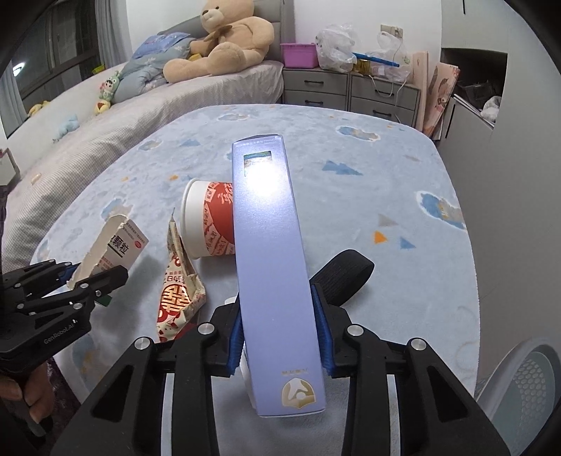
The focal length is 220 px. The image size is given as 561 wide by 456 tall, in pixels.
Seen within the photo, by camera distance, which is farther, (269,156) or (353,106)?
(353,106)

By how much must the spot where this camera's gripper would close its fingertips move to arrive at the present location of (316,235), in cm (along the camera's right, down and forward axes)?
(3.4, -3.6, 7.8)

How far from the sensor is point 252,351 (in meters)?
0.08

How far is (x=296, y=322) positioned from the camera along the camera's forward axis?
8.5cm

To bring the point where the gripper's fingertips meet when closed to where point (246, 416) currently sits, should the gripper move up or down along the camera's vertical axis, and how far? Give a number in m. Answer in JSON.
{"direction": "down", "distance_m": 0.088}

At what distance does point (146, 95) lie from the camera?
80.2 centimetres

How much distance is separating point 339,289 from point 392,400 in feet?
0.30

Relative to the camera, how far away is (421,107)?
3.255ft

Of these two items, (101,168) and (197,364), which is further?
(101,168)

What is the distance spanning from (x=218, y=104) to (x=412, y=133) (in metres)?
0.77

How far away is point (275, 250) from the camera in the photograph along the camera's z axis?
0.10m

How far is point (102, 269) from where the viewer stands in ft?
0.43

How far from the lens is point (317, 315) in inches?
3.59

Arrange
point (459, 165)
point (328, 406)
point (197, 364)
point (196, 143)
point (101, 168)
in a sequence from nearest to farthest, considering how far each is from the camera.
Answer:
1. point (197, 364)
2. point (328, 406)
3. point (196, 143)
4. point (101, 168)
5. point (459, 165)

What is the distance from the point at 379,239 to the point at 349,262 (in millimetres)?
81

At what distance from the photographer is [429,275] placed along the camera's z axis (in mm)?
167

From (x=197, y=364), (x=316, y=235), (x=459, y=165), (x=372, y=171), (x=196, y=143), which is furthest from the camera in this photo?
(x=459, y=165)

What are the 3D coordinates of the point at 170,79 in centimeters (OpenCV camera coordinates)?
(-67.1, -94.6, 92.4)

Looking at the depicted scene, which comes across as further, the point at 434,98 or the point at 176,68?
the point at 434,98

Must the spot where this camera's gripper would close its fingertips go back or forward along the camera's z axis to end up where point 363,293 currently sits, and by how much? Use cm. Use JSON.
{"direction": "forward", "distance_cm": 3.5}

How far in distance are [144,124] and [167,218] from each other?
19.75 inches

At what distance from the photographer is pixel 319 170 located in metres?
0.28

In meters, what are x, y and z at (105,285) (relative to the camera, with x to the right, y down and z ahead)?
(-0.137, 0.039, 0.123)

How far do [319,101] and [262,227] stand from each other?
151.1 centimetres

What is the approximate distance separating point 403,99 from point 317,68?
1.988 feet

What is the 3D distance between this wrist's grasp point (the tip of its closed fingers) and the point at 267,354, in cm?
5.1

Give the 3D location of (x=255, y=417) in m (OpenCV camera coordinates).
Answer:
(-0.017, 0.124, 0.107)
